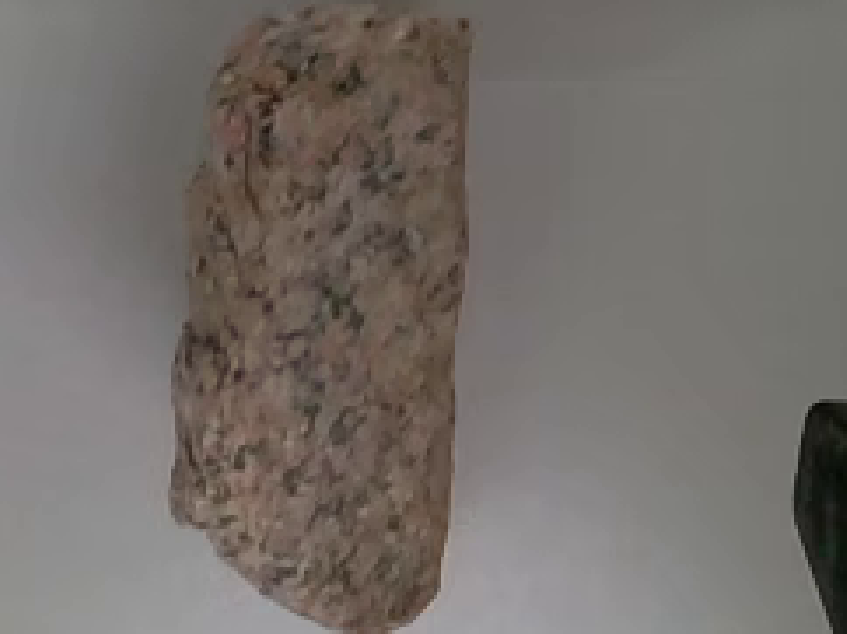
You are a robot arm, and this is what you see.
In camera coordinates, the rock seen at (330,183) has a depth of 0.121 meters.
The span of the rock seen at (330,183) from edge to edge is 0.026 meters.
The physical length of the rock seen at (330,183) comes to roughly 0.056 meters.
